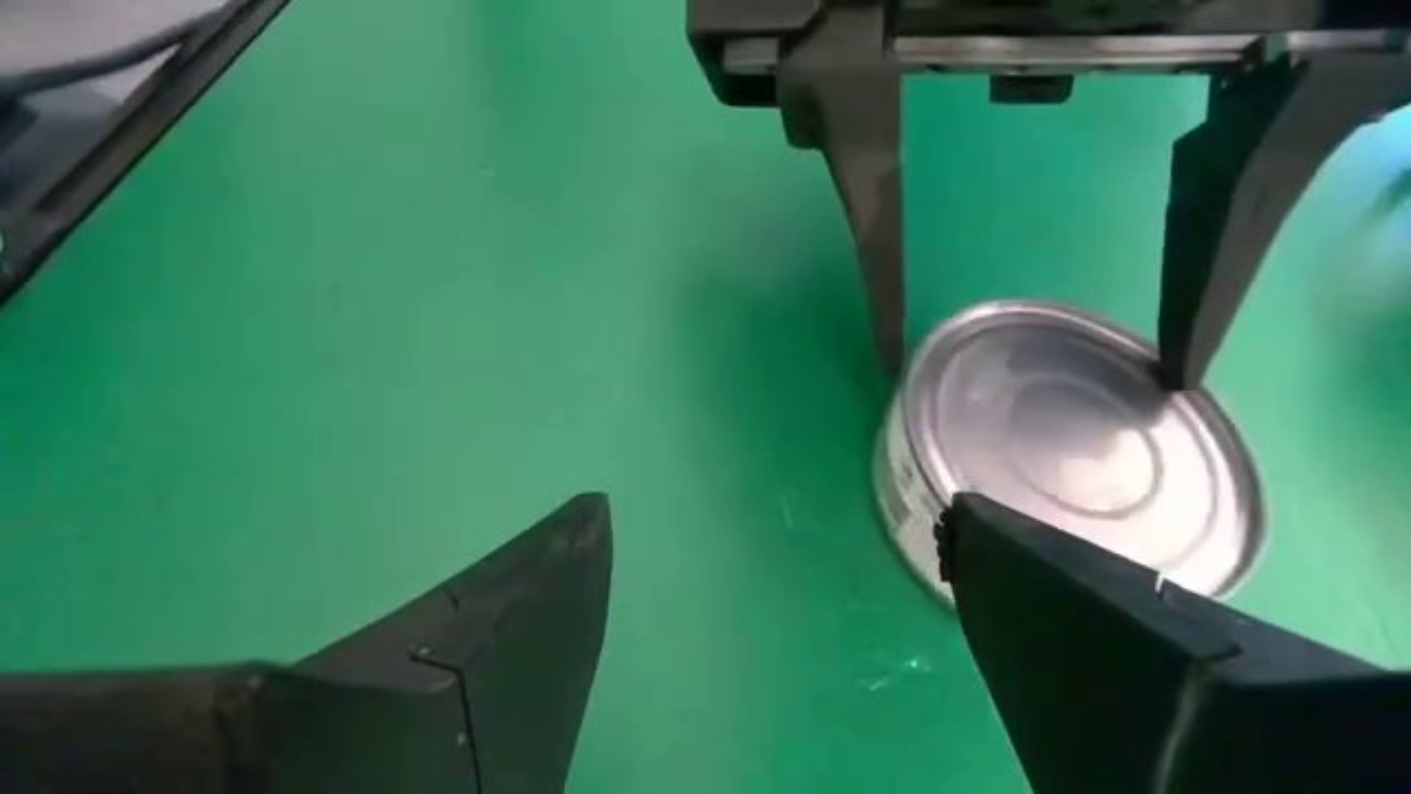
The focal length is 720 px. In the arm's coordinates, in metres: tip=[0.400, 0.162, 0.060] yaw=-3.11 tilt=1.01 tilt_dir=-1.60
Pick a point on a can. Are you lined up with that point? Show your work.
Can: pixel (1079, 462)
Spot straight below the gripper: (732, 650)
Gap right in the picture ~ 0.078 m
Gap up in the picture ~ 0.037 m
Picture right, in the arm's axes = (cos(yaw), sin(yaw)) = (cos(-3.11), sin(-3.11)) = (-1.000, -0.032)
Picture up, in the arm's axes = (-sin(yaw), cos(yaw)) = (0.032, -1.000)
Move = gap right * picture right + gap up * picture up = 0.078 * (-1.000, -0.032) + 0.037 * (0.032, -1.000) = (-0.077, -0.039) m
Target = tip + move = (0.400, 0.162) + (-0.077, -0.039) = (0.323, 0.123) m
Length of the move = sqrt((-0.077)**2 + (-0.039)**2) = 0.086 m
Lined up (within 0.02 m)? 0.086 >= 0.02, so no
